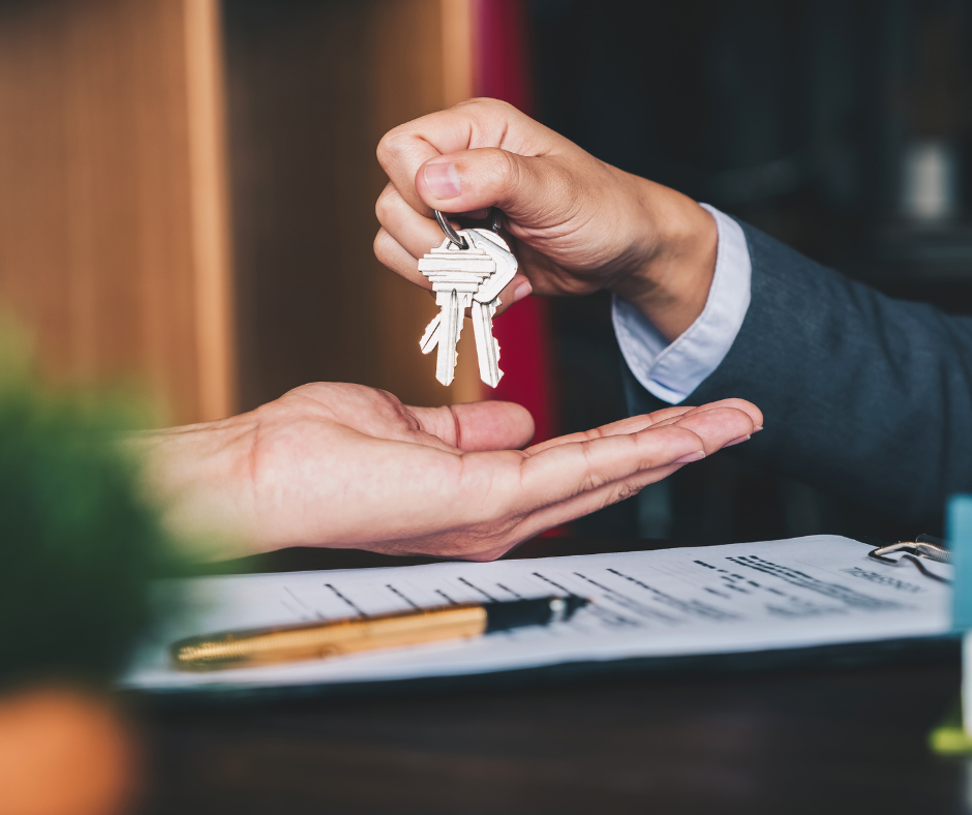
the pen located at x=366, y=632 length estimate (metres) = 0.12
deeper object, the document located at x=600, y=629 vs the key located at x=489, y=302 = key
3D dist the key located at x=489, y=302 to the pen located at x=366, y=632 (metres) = 0.18
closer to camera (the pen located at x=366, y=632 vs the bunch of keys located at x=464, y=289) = pen
